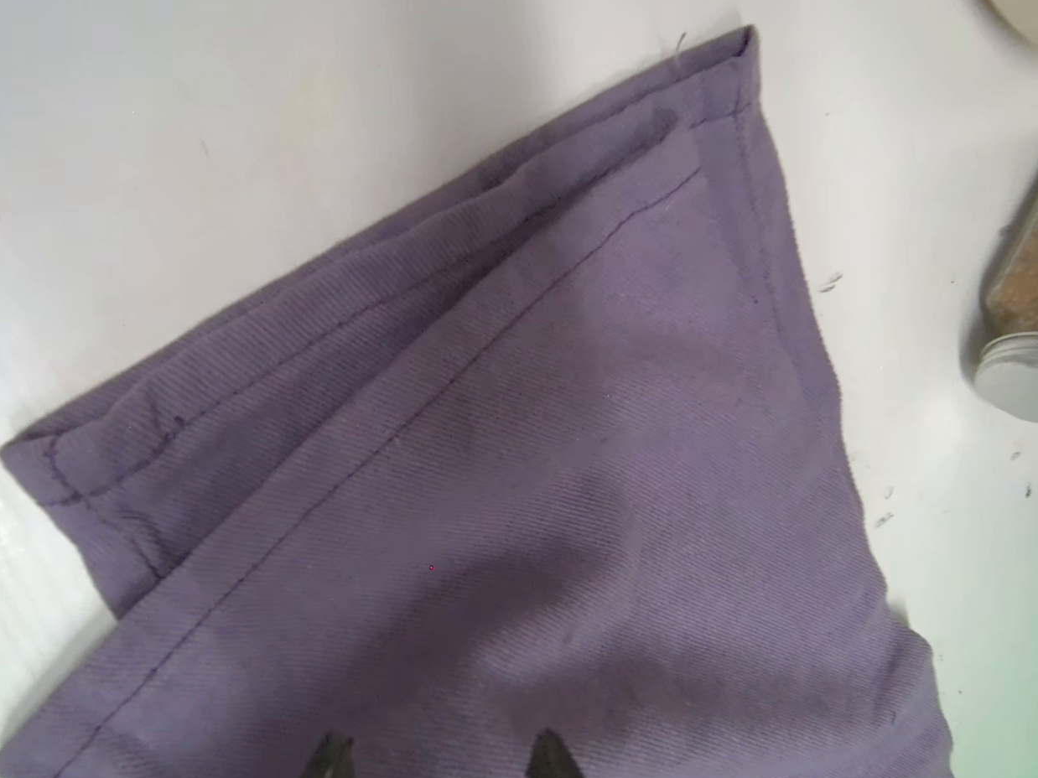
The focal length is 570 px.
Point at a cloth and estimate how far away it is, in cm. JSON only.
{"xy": [466, 504], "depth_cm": 15.1}
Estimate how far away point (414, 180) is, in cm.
13.9
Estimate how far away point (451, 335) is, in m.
0.143
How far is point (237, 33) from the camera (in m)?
0.121
